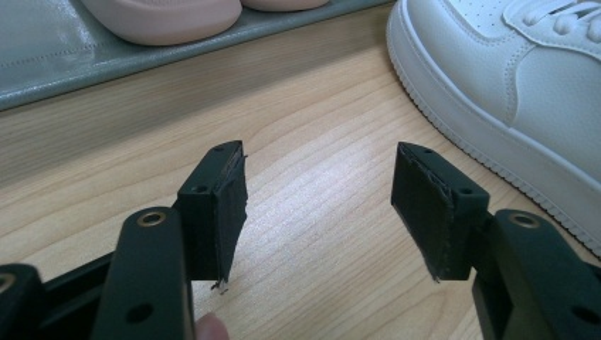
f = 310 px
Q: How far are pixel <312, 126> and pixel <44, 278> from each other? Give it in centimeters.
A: 14.8 cm
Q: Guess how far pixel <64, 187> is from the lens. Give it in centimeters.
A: 14.2 cm
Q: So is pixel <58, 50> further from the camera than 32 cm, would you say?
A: no
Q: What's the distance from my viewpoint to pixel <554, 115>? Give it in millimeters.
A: 166 mm
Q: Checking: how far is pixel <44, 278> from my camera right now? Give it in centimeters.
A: 12.2 cm
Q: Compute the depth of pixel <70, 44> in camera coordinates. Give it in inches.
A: 7.1 in
